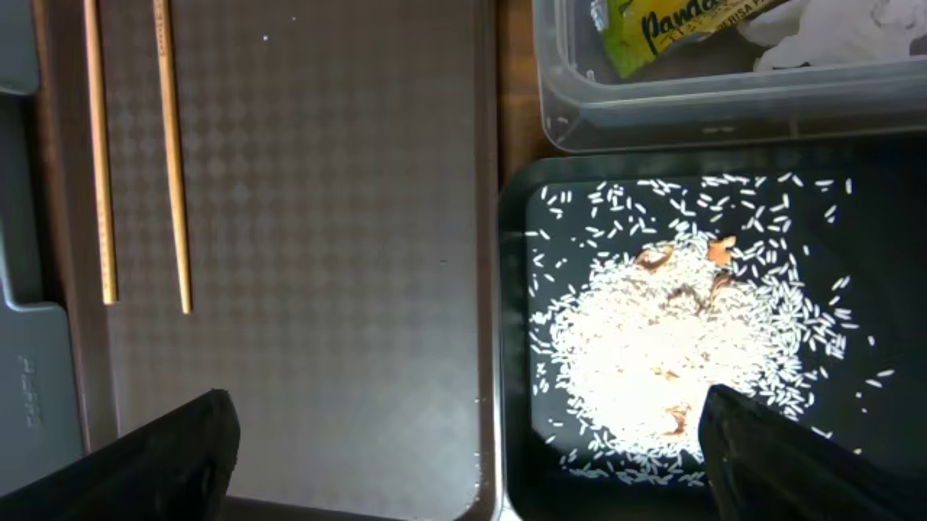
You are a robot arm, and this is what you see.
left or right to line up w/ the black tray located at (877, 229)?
right
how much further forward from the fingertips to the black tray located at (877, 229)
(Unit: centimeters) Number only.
13.6
